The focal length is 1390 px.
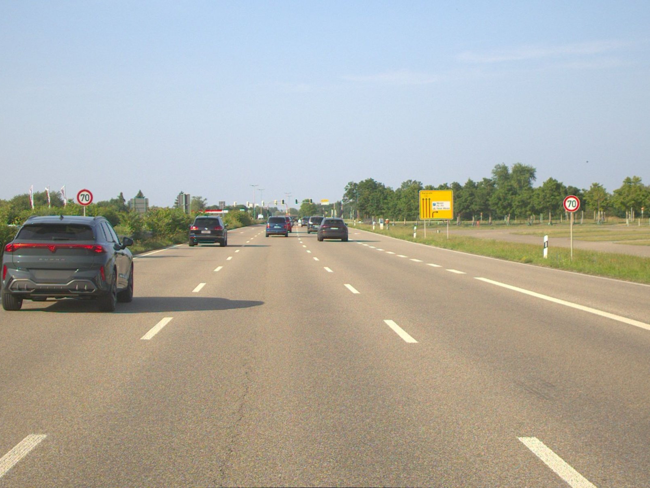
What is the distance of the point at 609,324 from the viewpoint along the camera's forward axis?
20.9 metres

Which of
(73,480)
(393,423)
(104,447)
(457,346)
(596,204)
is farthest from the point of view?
(596,204)

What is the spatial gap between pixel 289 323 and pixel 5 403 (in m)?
9.31

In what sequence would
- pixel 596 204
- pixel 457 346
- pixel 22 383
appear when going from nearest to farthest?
pixel 22 383
pixel 457 346
pixel 596 204

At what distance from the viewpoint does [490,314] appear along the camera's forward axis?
23.1 metres

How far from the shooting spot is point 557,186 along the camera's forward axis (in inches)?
1979

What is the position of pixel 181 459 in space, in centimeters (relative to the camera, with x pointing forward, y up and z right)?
(895, -138, -92)

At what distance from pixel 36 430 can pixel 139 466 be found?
169 centimetres

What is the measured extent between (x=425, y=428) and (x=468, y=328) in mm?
9866

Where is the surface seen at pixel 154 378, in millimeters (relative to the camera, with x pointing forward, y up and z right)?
(13505, -1294, -1649)

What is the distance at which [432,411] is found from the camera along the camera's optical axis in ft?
37.1

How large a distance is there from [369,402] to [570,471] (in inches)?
137

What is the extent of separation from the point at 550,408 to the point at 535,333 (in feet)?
25.5

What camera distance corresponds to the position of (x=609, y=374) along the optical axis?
562 inches

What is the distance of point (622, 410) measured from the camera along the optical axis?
37.6 ft

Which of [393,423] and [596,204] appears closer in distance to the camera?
[393,423]

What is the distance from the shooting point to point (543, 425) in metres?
10.4

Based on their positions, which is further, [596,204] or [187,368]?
[596,204]

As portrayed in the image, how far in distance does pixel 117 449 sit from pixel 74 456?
388 millimetres

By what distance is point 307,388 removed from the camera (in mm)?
12708

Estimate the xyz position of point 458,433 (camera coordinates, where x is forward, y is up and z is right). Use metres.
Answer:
(10.10, -1.36, 0.96)

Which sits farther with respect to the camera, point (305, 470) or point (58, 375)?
point (58, 375)

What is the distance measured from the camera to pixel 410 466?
8646 mm
